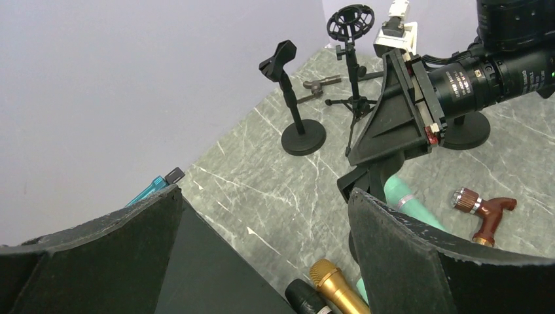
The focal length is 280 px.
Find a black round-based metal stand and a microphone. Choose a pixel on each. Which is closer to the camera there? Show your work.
Black round-based metal stand: at (301, 144), depth ~ 66.3 cm
Microphone: at (326, 275), depth ~ 42.8 cm
Comparison: 42.8 < 66.3
Closer: microphone
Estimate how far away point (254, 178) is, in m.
0.66
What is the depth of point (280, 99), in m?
0.82
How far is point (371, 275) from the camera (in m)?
0.11
